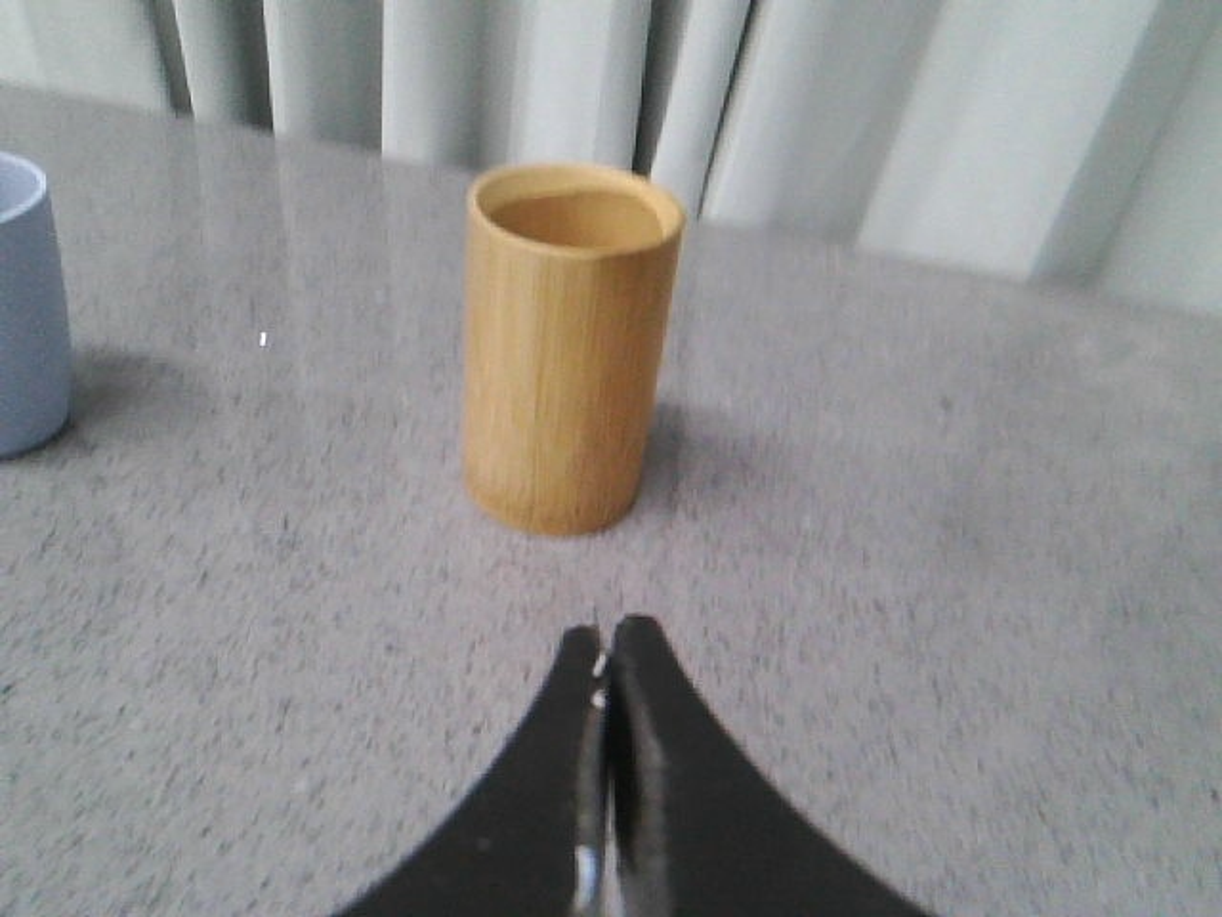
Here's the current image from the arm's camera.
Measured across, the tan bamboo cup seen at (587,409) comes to 7.4 centimeters.
